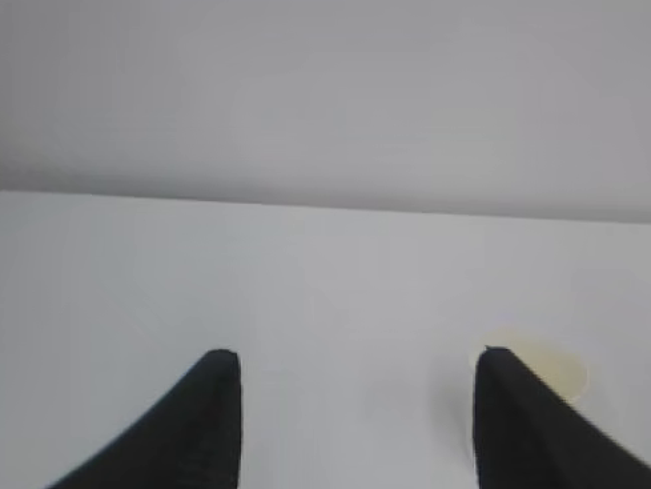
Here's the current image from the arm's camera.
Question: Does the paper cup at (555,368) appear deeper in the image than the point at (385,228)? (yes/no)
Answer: no

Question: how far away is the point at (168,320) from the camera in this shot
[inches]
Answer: 21.8 in

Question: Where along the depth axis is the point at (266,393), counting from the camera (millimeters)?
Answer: 504 mm

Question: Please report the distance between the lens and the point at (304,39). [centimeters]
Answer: 58.6 cm

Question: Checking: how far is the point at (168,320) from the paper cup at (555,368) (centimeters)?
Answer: 30.8 cm

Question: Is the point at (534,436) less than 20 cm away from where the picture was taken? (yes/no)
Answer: yes

